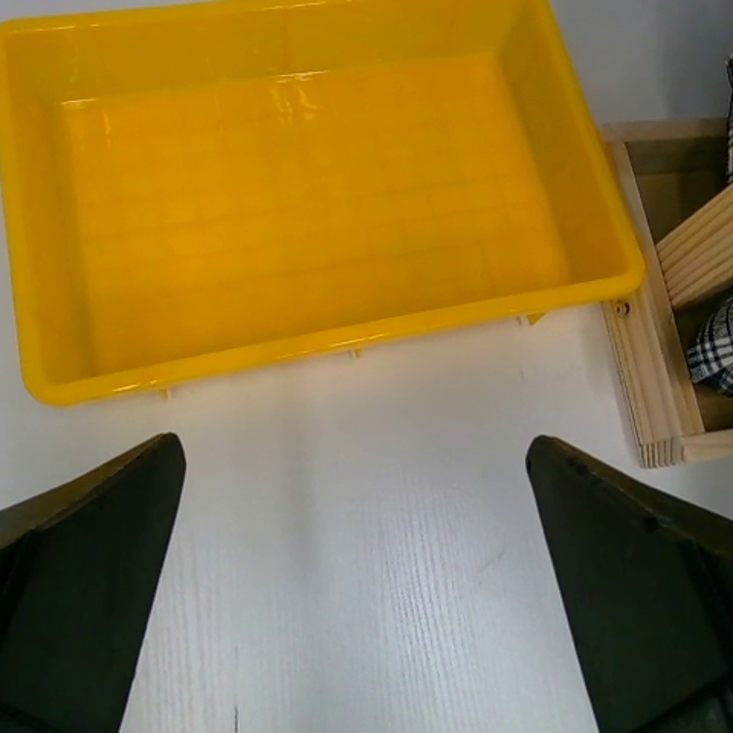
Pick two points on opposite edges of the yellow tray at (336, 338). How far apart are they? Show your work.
True span ~ 37.0 cm
Edge pixels: (4, 217), (603, 147)
Apparent span = sqrt((603 - 4)**2 + (217 - 147)**2) = 603 px
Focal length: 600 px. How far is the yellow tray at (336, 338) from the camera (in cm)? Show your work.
Distance = focal length * true span / apparent span = 600 * 37.0 / 603 = 36.8 cm
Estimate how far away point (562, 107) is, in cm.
40.3
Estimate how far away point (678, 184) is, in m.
0.439
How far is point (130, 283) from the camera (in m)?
0.391
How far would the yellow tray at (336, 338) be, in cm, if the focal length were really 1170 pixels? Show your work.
Distance = focal length * true span / apparent span = 1170 * 37.0 / 603 = 71.8 cm
